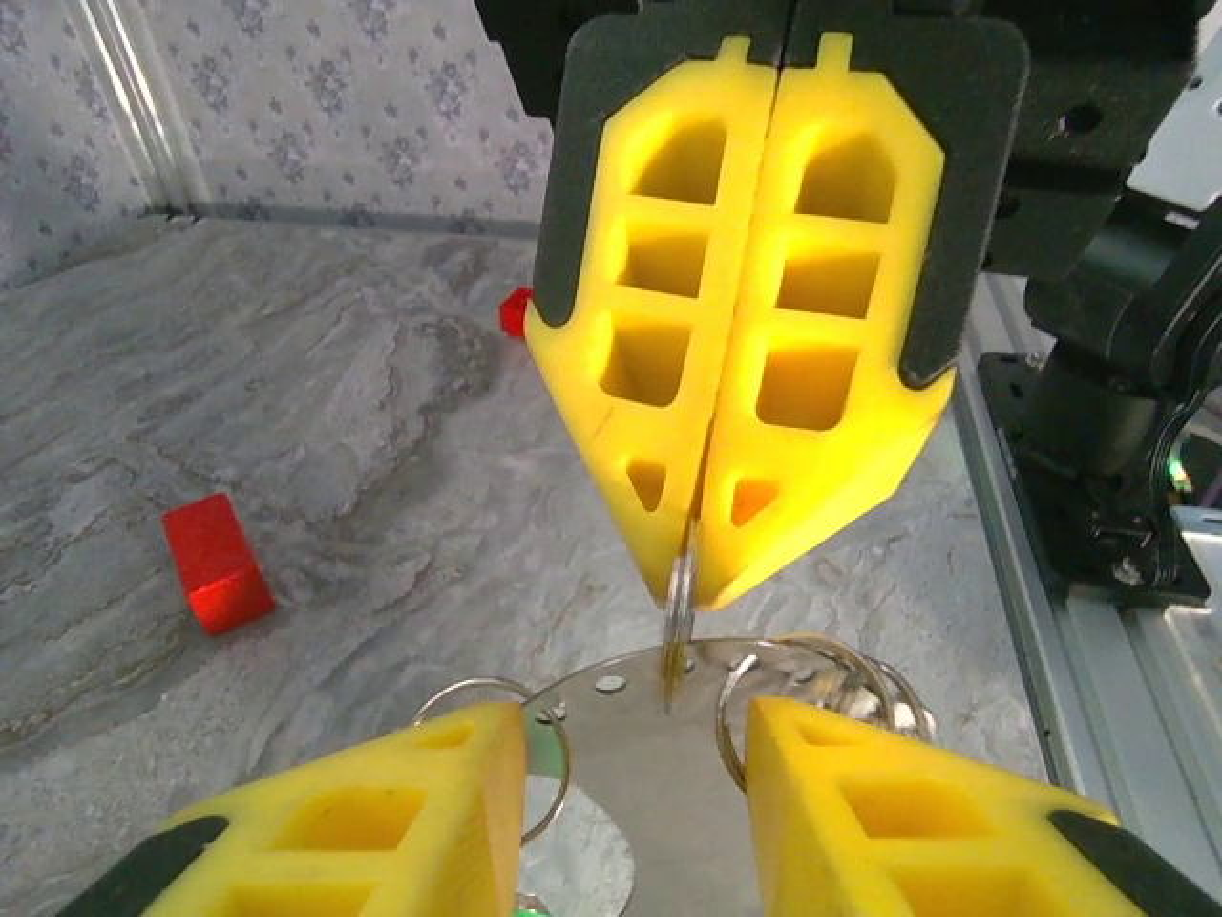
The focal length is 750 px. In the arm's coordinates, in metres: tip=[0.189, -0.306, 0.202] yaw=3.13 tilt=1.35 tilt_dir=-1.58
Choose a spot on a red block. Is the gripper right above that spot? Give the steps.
Red block: pixel (226, 591)
Where the gripper would land: below the image
Offset right in the image: about -0.177 m
Offset up in the image: about 0.165 m
Image right, in the arm's axes = (cos(yaw), sin(yaw)) = (cos(3.13), sin(3.13)) = (-1.000, 0.012)
Image up, in the arm's axes = (-sin(yaw), cos(yaw)) = (-0.012, -1.000)
Move = offset right * image right + offset up * image up = -0.177 * (-1.000, 0.012) + 0.165 * (-0.012, -1.000) = (0.175, -0.167) m
New position = tip + move = (0.189, -0.306) + (0.175, -0.167) = (0.364, -0.473) m
Length of the move = sqrt(0.175^2 + (-0.167)^2) = 0.242 m
Lined up (within 0.02 m)? 0.242 >= 0.02, so no
